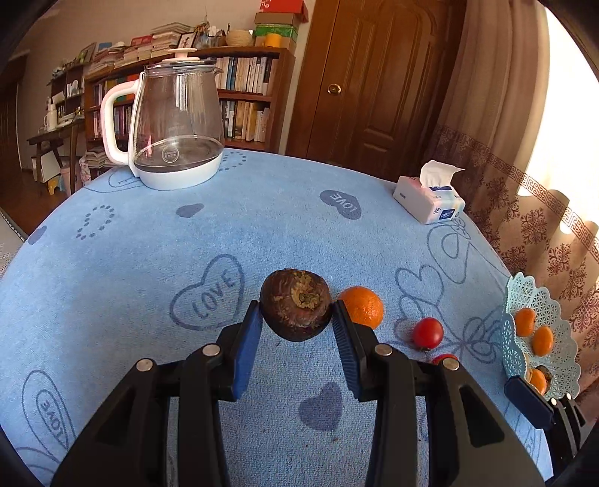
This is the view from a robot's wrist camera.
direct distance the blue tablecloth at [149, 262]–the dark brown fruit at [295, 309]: 159 millimeters
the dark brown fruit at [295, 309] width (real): 38 millimeters
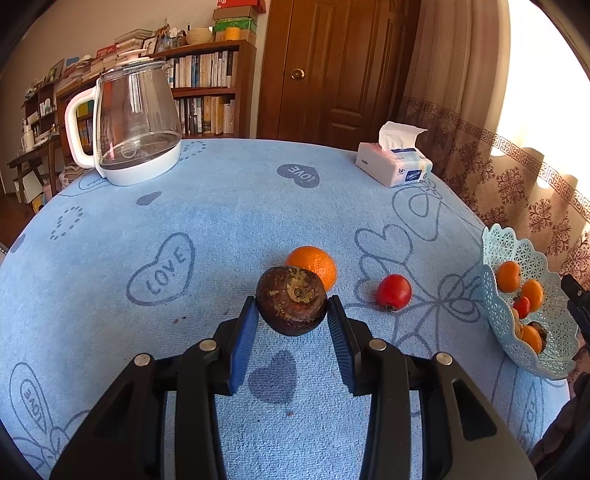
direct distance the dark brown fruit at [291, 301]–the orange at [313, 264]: 49 millimeters
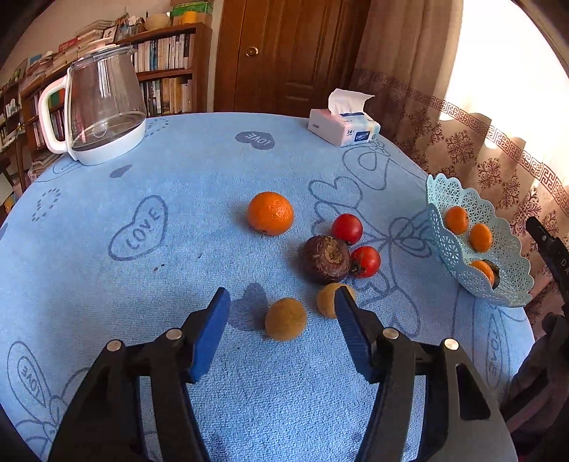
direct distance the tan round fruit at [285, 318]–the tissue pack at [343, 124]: 337 millimeters
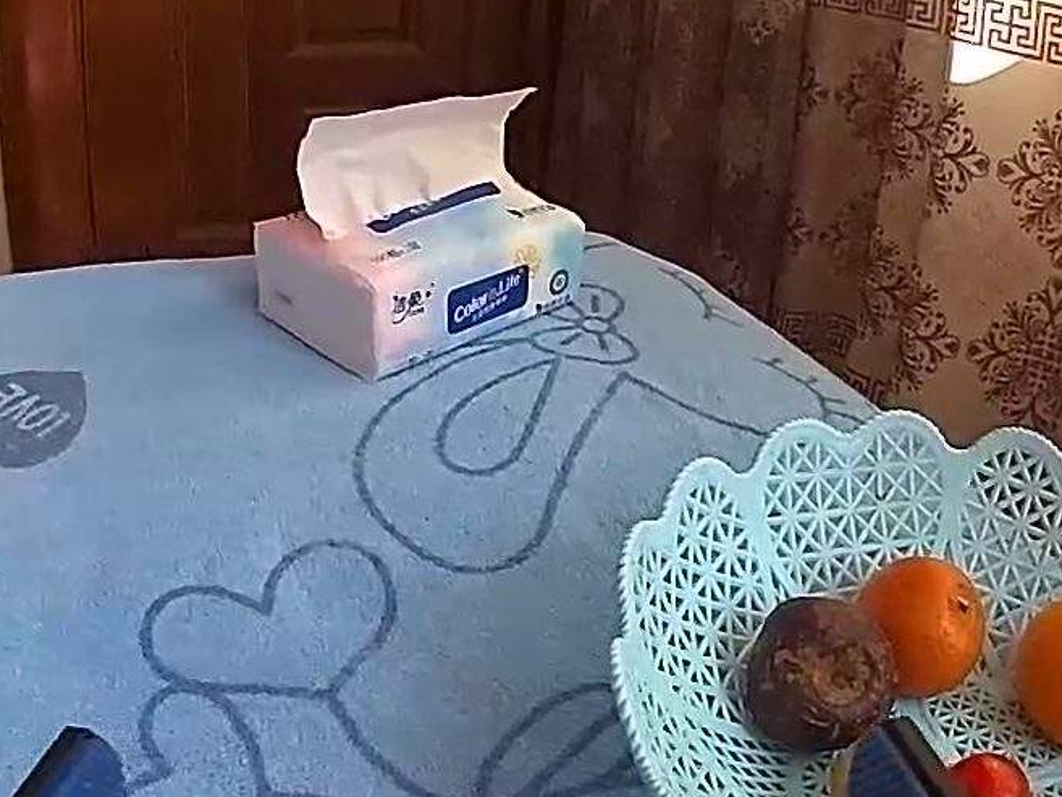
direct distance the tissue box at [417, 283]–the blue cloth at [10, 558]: 195 millimeters
